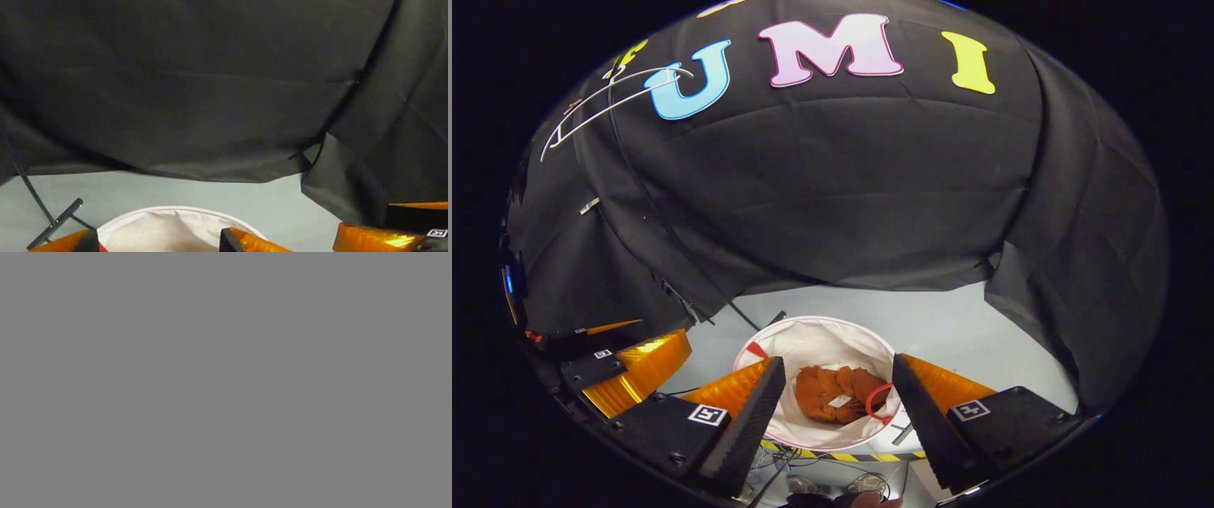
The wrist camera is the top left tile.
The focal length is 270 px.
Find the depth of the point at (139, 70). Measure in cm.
Roughly 63.8 centimetres.

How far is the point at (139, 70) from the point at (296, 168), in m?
0.857 metres or so.

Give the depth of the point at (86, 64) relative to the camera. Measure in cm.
I'd estimate 58.0 centimetres.

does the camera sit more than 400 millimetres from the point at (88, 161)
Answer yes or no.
yes

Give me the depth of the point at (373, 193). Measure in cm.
Somewhere near 102.0 centimetres.

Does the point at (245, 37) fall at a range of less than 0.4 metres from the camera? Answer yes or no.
no

